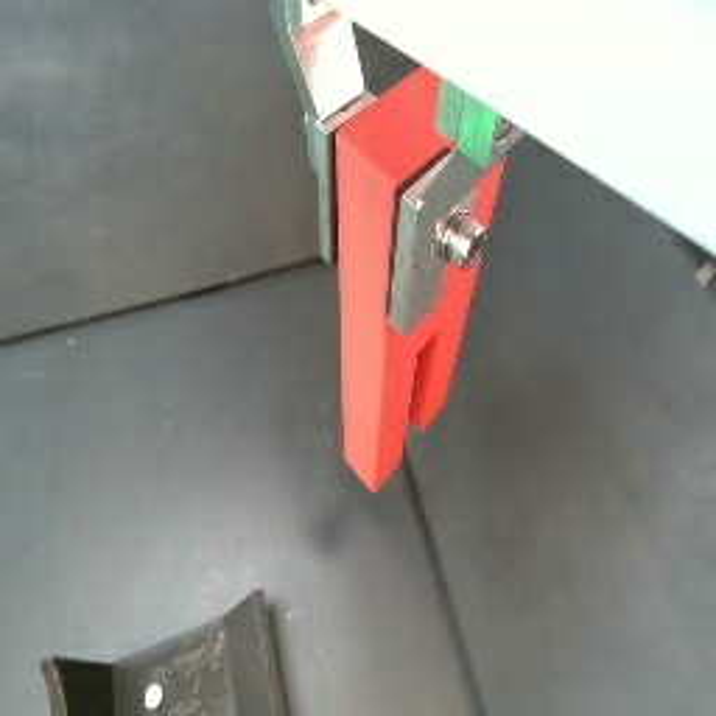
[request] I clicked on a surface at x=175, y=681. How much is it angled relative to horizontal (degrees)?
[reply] 0°
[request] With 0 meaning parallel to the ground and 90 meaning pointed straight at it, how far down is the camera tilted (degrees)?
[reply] 59°
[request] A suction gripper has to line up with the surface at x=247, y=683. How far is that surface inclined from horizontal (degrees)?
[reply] 52°
